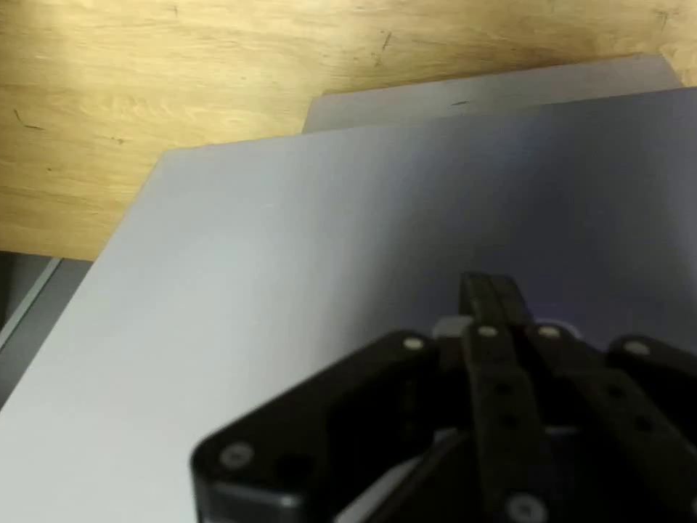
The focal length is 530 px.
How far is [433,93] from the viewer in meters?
0.598

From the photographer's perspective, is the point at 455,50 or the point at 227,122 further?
the point at 227,122

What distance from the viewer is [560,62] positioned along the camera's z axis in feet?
2.024

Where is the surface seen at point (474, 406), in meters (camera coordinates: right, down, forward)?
(0.023, 0.027, 0.097)

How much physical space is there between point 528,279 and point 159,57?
0.615 meters

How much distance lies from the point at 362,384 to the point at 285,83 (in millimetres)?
621

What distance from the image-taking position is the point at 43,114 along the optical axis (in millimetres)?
749

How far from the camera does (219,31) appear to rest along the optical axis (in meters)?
0.638

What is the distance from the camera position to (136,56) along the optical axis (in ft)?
2.208

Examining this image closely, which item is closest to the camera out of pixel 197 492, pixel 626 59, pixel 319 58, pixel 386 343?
pixel 197 492

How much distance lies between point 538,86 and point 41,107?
641 millimetres

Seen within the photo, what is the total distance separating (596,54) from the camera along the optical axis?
60.5cm

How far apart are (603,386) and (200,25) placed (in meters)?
0.652

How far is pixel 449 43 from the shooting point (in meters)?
0.615

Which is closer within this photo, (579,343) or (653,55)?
(579,343)

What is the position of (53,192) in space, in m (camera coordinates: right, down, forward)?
(-0.451, -0.106, 0.847)

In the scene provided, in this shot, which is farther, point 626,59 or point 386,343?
point 626,59

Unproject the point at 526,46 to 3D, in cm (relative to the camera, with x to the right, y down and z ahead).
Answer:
(20.7, -25.0, 60.7)

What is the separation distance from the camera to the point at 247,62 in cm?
66.1

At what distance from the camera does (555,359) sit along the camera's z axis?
4.54 inches

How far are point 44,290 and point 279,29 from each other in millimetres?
1044

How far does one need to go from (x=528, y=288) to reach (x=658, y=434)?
0.109m

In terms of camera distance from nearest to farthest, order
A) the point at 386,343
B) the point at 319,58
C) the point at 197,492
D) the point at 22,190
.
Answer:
the point at 197,492
the point at 386,343
the point at 319,58
the point at 22,190
